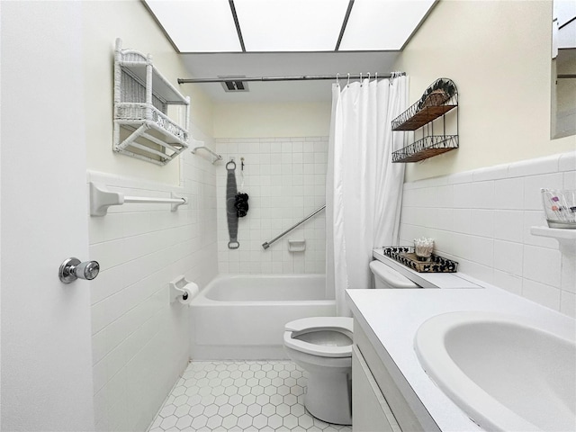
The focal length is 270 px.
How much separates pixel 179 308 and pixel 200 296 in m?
0.33

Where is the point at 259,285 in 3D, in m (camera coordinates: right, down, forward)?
(-0.28, 0.69, 2.73)

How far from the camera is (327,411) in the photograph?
142cm

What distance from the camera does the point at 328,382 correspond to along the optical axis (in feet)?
4.68

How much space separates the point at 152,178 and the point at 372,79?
1.61 meters

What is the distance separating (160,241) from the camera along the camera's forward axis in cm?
157

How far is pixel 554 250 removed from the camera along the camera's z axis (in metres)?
0.80

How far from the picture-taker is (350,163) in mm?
1890

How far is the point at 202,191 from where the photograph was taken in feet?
7.82

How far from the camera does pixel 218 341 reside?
2008 millimetres

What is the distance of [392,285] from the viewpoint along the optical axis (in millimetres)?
1336

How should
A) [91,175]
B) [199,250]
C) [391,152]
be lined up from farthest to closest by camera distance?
1. [199,250]
2. [391,152]
3. [91,175]

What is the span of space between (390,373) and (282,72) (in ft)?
7.19

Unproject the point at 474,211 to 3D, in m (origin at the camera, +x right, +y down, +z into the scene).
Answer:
(0.79, -0.02, 1.16)

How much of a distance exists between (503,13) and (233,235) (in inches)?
96.2

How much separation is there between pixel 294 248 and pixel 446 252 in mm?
1603

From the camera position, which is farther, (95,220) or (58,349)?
(95,220)

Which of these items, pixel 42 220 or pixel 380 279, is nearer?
pixel 42 220

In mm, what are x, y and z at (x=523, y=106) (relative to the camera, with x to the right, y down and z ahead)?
(802, -372, 936)

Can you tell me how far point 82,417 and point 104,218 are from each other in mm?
663

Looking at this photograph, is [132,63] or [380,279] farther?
[380,279]

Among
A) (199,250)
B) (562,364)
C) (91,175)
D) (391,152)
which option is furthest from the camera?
(199,250)

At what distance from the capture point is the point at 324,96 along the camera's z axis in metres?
2.66
